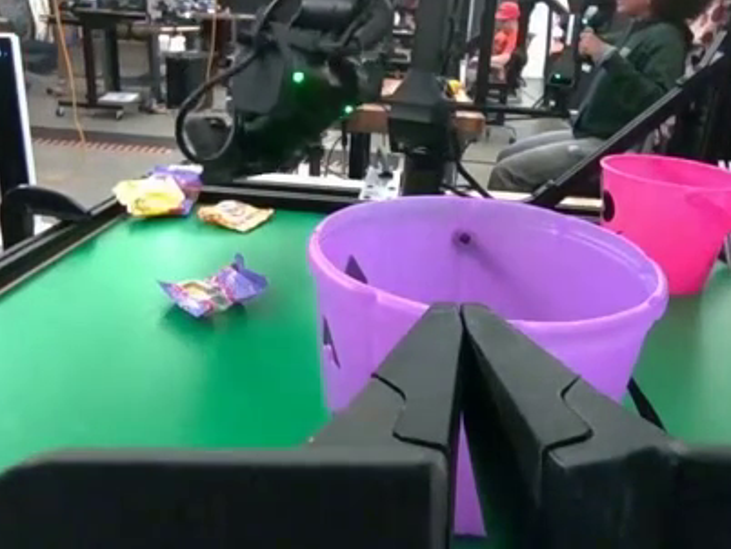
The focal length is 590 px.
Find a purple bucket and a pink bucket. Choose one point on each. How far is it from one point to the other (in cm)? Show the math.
Purple bucket: pixel (410, 253), depth ≈ 37.7 cm
Pink bucket: pixel (671, 195), depth ≈ 53.6 cm
Difference across the image ≈ 24.3 cm
Depth difference = 53.6 - 37.7 = 15.9 cm
Distance = sqrt(difference across the image^2 + depth difference^2) = sqrt(24.3^2 + 15.9^2) = 29.0 cm
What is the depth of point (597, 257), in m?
0.341
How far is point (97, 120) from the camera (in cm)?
446.8
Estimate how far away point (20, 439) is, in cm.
34.1
